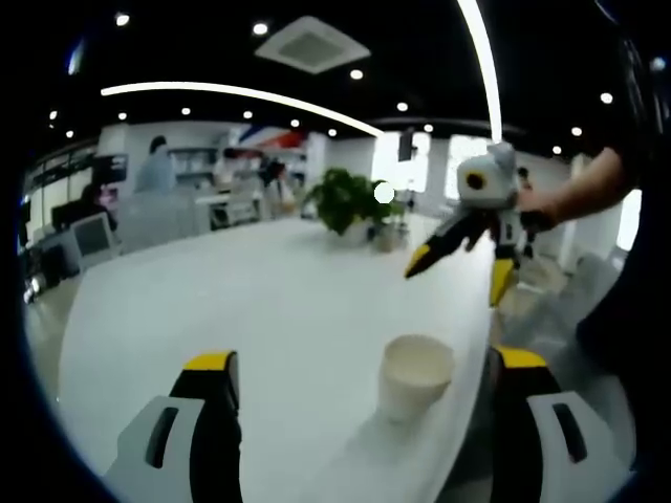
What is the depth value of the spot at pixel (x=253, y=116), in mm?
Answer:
4140 millimeters
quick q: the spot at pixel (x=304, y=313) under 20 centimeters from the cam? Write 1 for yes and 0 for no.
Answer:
0
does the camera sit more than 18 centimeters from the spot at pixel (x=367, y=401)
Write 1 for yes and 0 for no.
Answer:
1
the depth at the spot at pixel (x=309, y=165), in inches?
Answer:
228.5 inches
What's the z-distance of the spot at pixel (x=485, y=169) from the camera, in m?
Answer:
0.212 meters
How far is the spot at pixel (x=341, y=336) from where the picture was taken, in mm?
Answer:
376 millimeters
